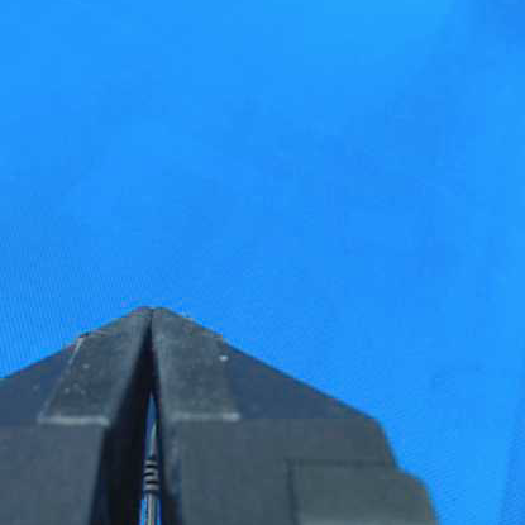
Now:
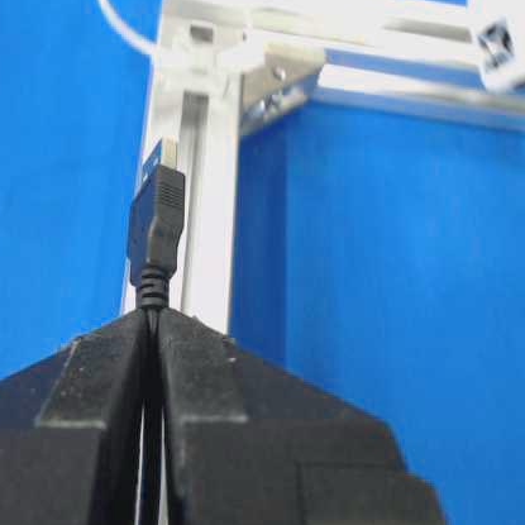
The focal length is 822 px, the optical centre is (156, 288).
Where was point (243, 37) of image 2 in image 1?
out of view
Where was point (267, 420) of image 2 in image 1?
on the gripper
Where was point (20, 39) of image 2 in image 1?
[468, 243]
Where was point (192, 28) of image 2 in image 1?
out of view
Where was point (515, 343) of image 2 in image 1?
out of view
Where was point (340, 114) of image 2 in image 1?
out of view
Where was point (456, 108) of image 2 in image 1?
out of view
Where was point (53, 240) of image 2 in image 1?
[490, 435]
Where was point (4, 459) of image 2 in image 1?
on the gripper
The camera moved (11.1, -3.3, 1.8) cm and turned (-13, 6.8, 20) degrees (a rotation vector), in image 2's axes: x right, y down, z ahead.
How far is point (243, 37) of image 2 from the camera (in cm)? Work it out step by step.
In image 1: out of view, so can't triangulate
Depth by eye: about 27.5 cm
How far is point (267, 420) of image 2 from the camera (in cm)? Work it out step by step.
In image 1: it moves with the camera, so can't triangulate
Depth by eye: about 8.2 cm
